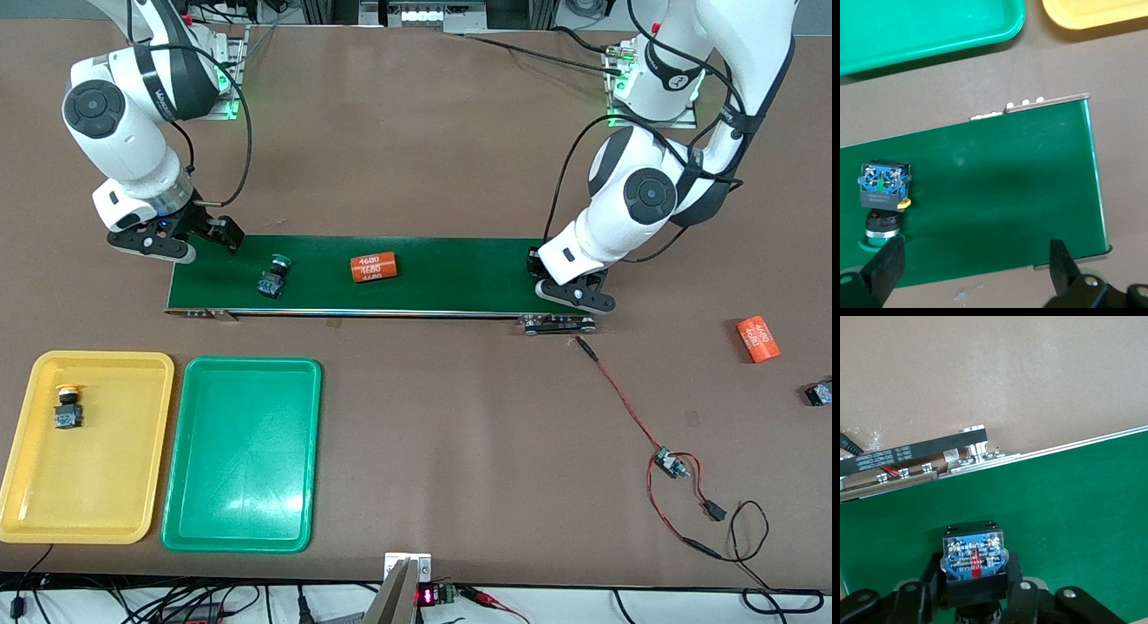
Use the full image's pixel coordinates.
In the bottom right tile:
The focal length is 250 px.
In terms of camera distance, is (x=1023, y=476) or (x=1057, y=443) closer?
(x=1023, y=476)

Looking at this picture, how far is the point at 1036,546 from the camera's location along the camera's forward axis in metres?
0.174

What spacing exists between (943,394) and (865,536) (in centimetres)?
12.9

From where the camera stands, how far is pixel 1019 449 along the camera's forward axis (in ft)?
0.769

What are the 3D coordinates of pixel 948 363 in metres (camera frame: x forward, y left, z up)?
(0.212, 0.039, 0.091)

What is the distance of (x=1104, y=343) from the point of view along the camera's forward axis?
0.775 ft

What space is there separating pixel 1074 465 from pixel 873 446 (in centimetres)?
16.3

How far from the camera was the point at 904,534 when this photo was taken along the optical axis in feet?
0.514

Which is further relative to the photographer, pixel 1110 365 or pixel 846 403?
pixel 1110 365

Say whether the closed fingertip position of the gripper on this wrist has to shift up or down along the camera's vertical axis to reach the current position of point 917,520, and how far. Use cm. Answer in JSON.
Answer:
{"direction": "up", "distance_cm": 3.2}

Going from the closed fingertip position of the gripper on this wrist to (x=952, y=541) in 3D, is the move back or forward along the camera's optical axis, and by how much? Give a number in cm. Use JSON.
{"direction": "back", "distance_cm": 2.9}

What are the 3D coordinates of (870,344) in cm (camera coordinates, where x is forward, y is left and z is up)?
(19.9, 10.0, 10.1)

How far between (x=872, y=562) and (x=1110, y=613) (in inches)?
5.37

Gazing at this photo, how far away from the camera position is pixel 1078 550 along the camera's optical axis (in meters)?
0.180

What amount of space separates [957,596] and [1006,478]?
0.247ft

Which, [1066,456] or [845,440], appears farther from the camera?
[845,440]

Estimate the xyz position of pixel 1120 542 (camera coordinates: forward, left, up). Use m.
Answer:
(0.186, -0.095, -0.055)

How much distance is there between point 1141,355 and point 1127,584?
21.3cm

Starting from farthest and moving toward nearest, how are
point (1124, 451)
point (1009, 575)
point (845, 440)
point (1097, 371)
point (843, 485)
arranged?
1. point (1097, 371)
2. point (845, 440)
3. point (1124, 451)
4. point (843, 485)
5. point (1009, 575)

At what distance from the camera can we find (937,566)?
0.140 m

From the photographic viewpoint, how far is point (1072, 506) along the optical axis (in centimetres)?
17.5

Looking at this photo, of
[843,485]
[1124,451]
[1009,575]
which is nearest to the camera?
[1009,575]

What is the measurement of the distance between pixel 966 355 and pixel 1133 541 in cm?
20.2

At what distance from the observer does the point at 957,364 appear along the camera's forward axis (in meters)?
0.213

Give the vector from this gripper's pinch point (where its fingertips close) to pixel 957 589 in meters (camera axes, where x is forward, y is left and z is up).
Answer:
(-0.031, 0.007, 0.000)

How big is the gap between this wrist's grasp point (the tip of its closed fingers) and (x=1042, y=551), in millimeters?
49

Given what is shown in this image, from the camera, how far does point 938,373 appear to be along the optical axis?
0.212m
